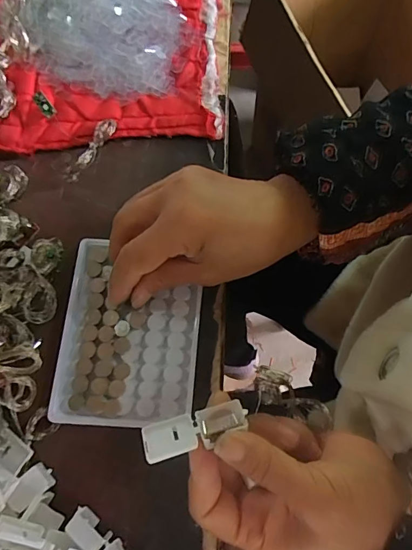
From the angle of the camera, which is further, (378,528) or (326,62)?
(326,62)

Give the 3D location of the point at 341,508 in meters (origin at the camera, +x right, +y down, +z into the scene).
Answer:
(0.068, 0.117, 0.202)

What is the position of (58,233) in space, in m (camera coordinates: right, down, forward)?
(-0.112, -0.032, 0.326)

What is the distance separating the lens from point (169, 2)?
37.8cm

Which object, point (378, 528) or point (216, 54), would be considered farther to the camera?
point (216, 54)

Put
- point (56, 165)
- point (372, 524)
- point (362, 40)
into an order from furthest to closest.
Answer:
point (362, 40) > point (56, 165) > point (372, 524)

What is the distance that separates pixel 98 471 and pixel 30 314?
115 mm

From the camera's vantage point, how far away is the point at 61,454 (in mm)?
284

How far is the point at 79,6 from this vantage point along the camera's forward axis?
36.4 cm

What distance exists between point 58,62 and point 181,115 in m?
0.116

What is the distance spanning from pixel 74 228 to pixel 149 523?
0.705 feet

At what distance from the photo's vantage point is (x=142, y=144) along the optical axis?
0.348 meters

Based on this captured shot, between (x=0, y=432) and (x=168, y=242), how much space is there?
16.7 cm

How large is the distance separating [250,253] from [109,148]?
17.1 centimetres

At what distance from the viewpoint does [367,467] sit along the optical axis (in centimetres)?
22.5

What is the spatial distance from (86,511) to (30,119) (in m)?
0.299

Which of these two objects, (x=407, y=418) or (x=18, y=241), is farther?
(x=18, y=241)

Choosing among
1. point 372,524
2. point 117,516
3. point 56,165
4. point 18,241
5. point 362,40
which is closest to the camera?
point 372,524

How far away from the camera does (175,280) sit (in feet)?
0.897

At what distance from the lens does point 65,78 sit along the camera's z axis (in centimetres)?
36.1

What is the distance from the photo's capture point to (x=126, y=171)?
1.133ft

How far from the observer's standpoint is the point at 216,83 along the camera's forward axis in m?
0.360

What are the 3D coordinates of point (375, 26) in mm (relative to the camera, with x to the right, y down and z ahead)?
(363, -531, 865)
